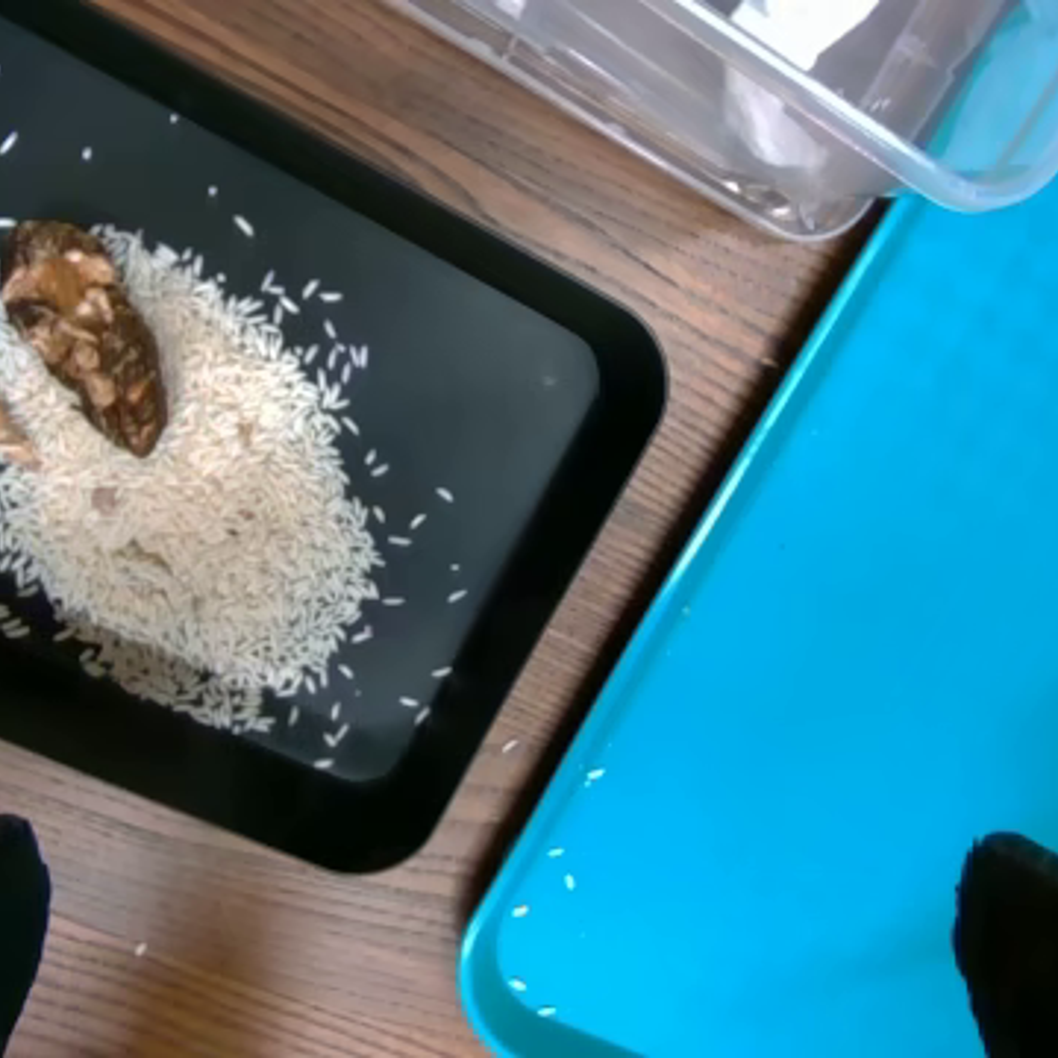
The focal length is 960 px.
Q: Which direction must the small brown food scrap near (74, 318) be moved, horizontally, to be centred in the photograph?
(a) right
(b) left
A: (a)
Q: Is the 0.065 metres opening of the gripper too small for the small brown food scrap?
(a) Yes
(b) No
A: (b)
